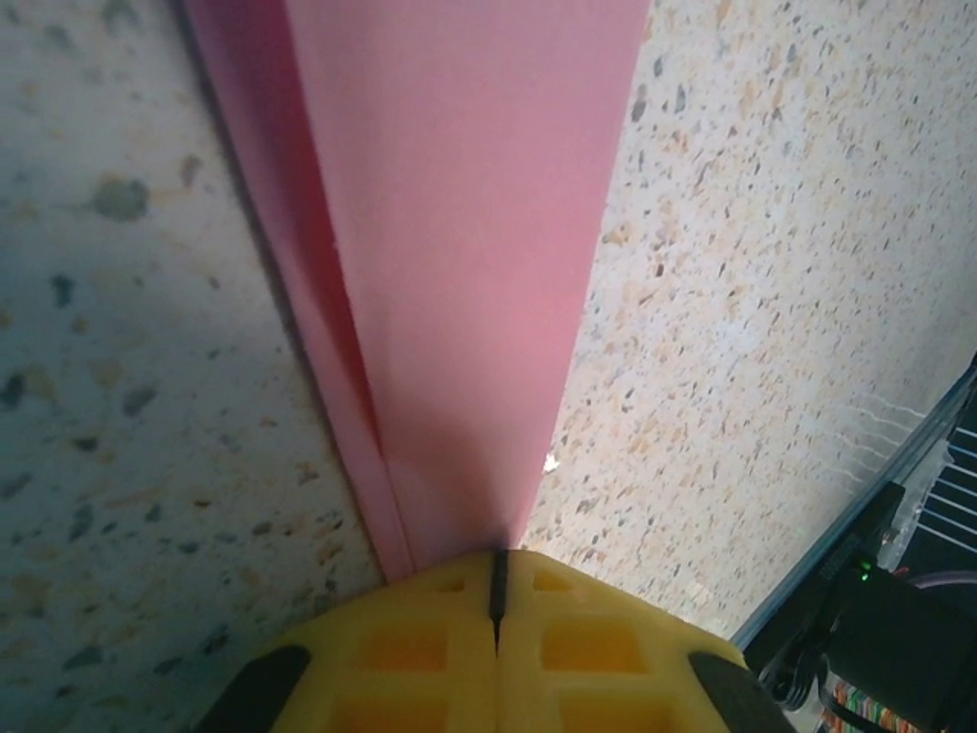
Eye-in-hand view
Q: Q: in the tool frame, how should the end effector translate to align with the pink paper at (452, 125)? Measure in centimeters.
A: left by 0, then up by 7
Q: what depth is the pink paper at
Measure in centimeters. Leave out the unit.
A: 6
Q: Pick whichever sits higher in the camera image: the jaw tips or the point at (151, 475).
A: the point at (151, 475)
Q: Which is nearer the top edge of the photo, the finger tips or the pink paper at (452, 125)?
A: the pink paper at (452, 125)
